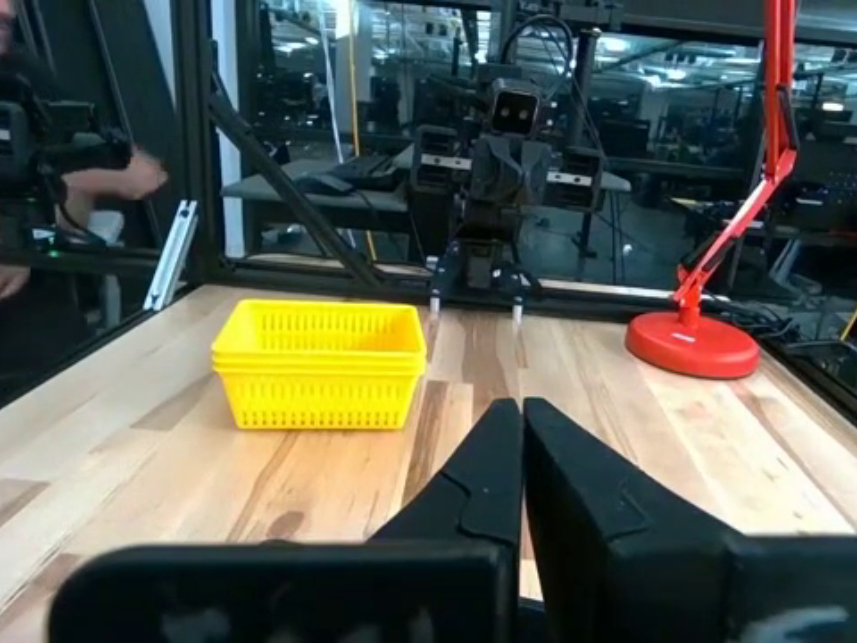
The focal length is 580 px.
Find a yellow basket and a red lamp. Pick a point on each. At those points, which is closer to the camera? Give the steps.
Yellow basket: at (318, 359), depth ≈ 41.6 cm
Red lamp: at (698, 347), depth ≈ 64.0 cm
Comparison: 41.6 < 64.0
Answer: yellow basket
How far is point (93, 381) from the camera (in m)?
0.495
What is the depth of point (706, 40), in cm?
331.4
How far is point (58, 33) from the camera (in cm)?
235.2
